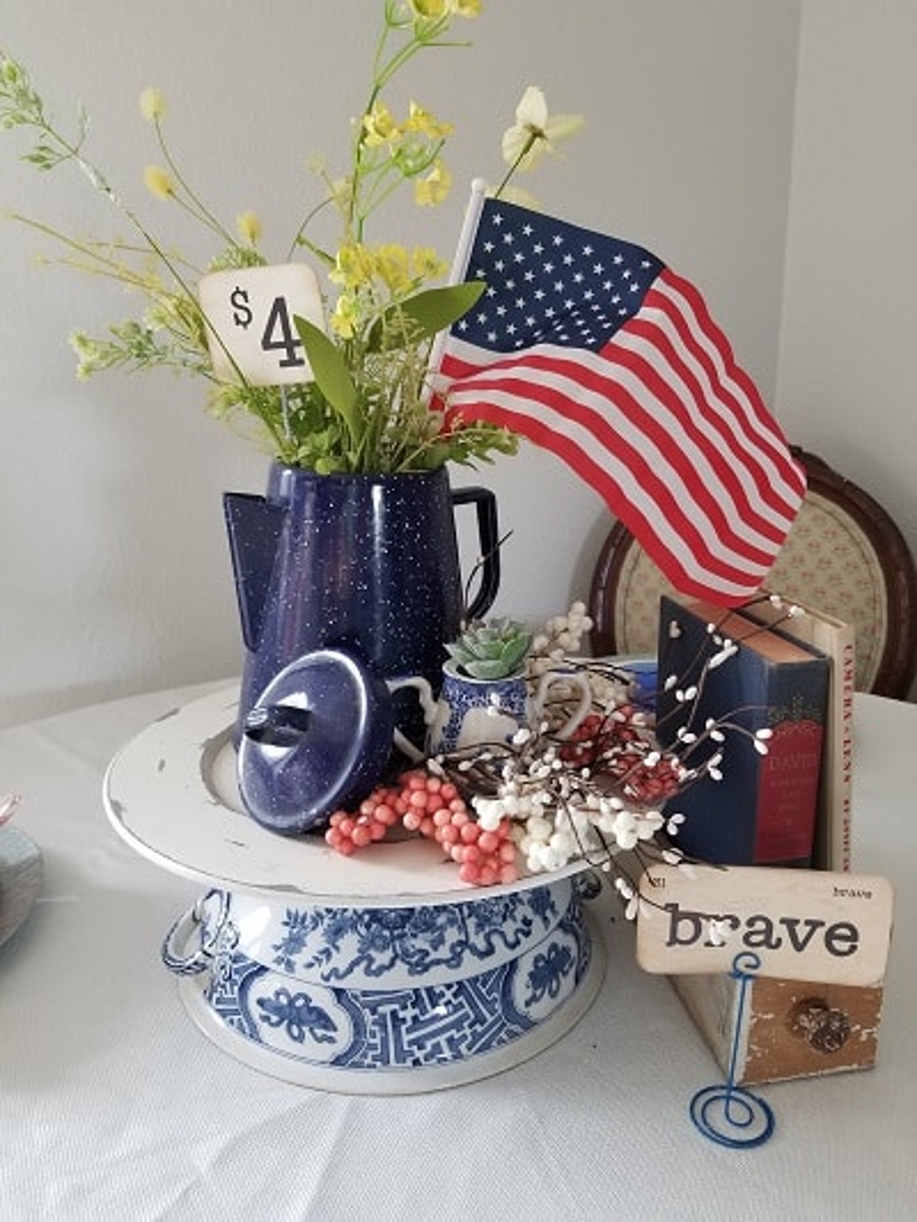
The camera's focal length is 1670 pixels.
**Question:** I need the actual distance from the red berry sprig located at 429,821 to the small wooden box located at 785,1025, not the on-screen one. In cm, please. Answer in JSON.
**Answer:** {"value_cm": 27.4}

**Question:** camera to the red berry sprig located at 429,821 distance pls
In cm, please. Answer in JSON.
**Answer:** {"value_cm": 111.2}

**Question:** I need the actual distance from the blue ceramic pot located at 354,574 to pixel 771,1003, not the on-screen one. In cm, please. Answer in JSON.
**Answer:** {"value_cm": 40.5}

